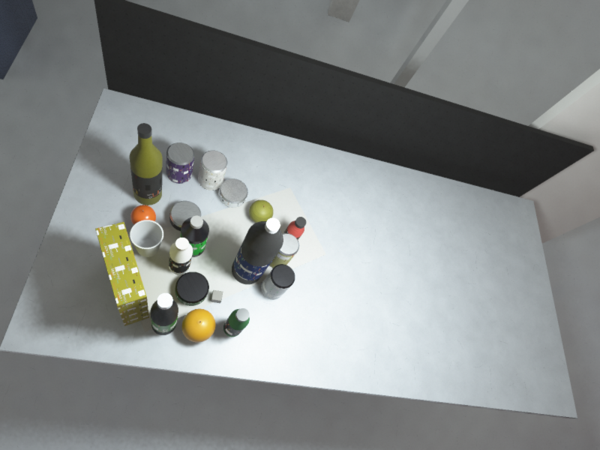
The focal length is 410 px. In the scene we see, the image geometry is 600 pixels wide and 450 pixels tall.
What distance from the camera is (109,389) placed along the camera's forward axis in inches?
61.62

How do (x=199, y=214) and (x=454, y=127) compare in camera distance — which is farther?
(x=454, y=127)

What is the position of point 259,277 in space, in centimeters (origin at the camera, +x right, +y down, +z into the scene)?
(-11.0, 14.1, 110.6)

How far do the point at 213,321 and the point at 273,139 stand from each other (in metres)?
0.653

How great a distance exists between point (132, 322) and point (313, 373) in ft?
1.588

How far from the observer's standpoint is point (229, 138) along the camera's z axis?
4.357 ft

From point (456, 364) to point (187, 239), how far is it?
0.870m

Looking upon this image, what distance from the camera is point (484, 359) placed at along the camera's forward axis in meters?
1.269

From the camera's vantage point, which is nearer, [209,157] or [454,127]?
[209,157]

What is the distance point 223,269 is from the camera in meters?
1.141

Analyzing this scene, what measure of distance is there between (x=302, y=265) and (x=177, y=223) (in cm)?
37.8

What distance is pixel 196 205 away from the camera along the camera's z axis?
119.8cm

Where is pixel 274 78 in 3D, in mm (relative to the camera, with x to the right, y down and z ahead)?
(-77, -449, 1255)

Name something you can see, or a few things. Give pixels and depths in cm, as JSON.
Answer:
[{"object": "can", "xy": [192, 289], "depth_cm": 105.8}, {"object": "bottle", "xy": [146, 168], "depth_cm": 98.9}]

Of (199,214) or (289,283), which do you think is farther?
(199,214)

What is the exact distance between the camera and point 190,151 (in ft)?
3.733

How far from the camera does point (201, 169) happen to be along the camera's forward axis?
1.157 m

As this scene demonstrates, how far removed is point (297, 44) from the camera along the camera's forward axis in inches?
104.79
